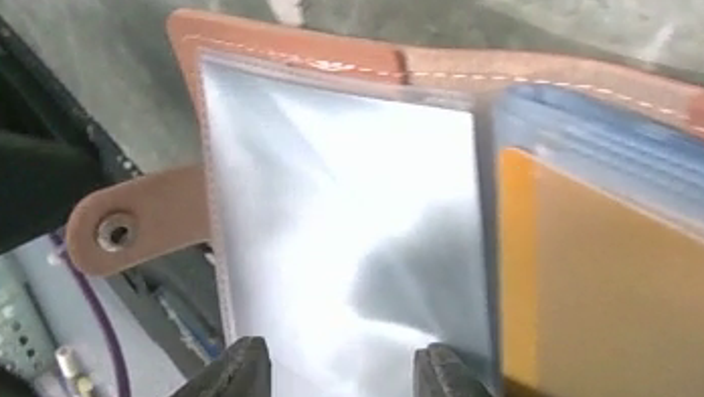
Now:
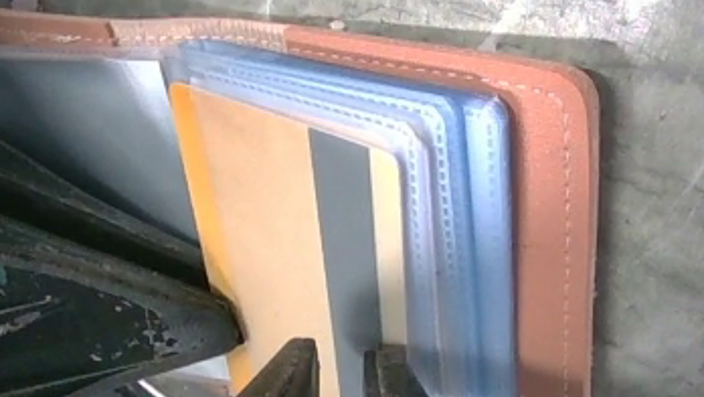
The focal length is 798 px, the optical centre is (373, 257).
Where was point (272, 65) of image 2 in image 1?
[670, 151]
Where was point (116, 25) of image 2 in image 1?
[412, 54]
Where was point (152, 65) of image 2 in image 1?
[461, 117]
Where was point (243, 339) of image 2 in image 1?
out of view
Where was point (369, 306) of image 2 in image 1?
out of view
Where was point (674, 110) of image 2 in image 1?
out of view
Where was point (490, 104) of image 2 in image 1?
out of view
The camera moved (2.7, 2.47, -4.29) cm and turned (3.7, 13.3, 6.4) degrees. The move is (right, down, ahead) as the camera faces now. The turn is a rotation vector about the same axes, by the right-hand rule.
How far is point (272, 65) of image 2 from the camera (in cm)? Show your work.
Match in image 1: (670, 151)
Lens distortion: small
With the camera's turn undone = (670, 151) rotated by (-3.7, -13.3, -6.4) degrees = (462, 187)
Parallax in x = 462 - 272 = 190 px
Pixels from centre = 462 - 373 = 89 px
Depth = (focal length · move right - pixels from centre · move ahead) / parallax = (798 · 2.7 - 89 · (-4.29)) / 190 = (2154.6 - (-381.81)) / 190 = 2536.41 / 190 = 13.3 cm
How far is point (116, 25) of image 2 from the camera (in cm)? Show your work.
Match in image 1: (412, 54)
Lens distortion: small
With the camera's turn undone = (412, 54) rotated by (-3.7, -13.3, -6.4) degrees = (206, 112)
Parallax in x = 206 - 116 = 90 px
Pixels from centre = 206 - 373 = -167 px
Depth = (focal length · move right - pixels from centre · move ahead) / parallax = (798 · 2.7 - (-167) · (-4.29)) / 90 = (2154.6 - 716.43) / 90 = 1438.17 / 90 = 16.0 cm
